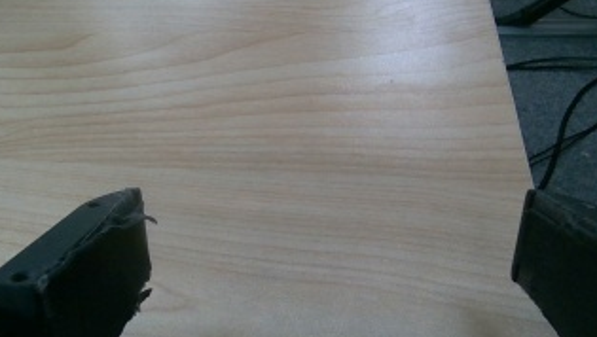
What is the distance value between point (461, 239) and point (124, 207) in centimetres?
9.3

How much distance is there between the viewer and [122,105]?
0.175 m

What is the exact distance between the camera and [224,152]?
0.152 m

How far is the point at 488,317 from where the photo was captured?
10.6 centimetres

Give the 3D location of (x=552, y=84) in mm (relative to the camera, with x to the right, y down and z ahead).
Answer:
(628, -208, 1024)

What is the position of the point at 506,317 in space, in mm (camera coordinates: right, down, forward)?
(54, 39, 106)

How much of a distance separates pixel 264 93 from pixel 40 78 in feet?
0.361

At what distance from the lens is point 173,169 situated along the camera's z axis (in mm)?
149

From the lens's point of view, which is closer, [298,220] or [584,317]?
[584,317]

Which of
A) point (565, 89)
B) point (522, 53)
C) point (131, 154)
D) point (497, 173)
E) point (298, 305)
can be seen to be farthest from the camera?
point (522, 53)

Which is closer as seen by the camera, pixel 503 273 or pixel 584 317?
pixel 584 317

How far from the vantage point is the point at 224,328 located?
0.110m

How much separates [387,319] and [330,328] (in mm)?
15

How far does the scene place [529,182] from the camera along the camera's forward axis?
0.131 meters

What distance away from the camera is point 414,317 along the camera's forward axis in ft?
0.353

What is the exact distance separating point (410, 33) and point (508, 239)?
0.353 feet

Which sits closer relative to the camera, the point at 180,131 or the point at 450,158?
the point at 450,158

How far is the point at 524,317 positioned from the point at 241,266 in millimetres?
78

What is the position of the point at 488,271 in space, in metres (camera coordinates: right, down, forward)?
(0.053, 0.029, 0.114)

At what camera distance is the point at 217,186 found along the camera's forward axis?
0.466 ft

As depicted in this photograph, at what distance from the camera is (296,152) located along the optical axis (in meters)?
0.149

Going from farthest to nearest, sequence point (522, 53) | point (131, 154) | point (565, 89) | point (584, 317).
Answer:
point (522, 53) > point (565, 89) > point (131, 154) > point (584, 317)

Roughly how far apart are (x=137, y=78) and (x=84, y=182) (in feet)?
0.192
